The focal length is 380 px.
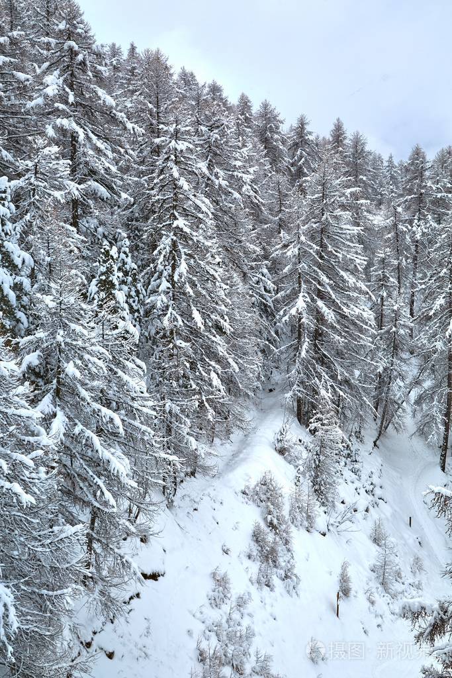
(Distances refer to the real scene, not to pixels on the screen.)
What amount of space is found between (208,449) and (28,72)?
64.6ft

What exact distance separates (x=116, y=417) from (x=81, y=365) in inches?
50.3

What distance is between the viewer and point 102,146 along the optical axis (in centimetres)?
1471

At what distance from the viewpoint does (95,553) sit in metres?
8.52

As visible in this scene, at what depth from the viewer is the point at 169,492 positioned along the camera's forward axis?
13234 millimetres

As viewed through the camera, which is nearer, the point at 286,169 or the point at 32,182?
the point at 32,182

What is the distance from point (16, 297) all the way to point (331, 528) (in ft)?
48.9

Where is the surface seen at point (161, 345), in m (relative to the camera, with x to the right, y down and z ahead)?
(-2.39, 0.23, 13.91)

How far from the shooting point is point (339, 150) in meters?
35.3

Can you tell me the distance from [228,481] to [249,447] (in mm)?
2723

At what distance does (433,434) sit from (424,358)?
527cm

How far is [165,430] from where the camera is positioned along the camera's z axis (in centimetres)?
1305

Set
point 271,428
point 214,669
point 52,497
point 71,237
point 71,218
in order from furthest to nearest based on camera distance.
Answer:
point 271,428 → point 71,218 → point 71,237 → point 214,669 → point 52,497

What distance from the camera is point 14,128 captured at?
1508cm

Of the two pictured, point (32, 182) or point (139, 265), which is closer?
point (32, 182)

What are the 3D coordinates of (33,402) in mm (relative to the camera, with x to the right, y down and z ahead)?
(-4059, 1332, 7965)

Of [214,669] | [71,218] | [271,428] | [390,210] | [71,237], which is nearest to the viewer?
[214,669]

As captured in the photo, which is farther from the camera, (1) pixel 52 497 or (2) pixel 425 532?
(2) pixel 425 532

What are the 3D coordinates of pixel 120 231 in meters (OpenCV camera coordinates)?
(-4.23, -4.32, 15.19)

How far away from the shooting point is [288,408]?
21922 mm

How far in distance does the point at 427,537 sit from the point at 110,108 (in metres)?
25.4

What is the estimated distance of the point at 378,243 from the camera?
112 feet

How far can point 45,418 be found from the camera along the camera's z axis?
7375 mm
